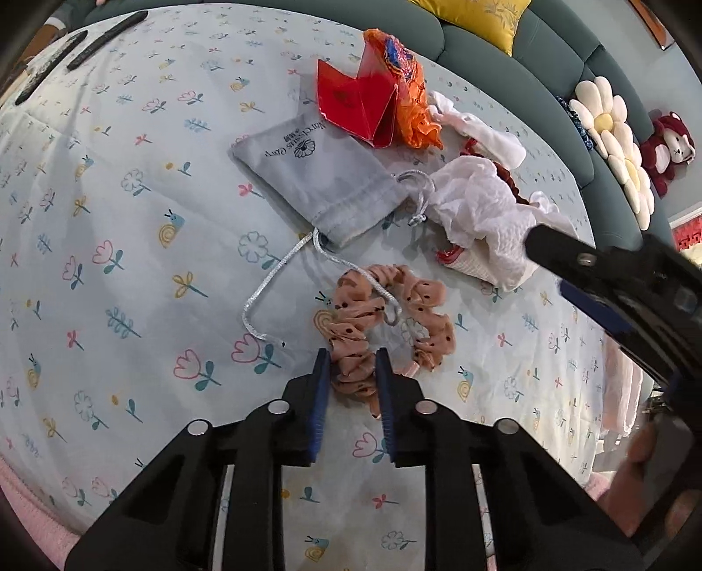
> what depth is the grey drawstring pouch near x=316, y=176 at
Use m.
0.156 m
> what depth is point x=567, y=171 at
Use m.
0.334 m
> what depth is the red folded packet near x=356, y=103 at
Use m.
0.181 m
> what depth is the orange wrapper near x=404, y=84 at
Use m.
0.137 m
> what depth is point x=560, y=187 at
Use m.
0.293 m
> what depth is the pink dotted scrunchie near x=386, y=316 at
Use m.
0.143 m
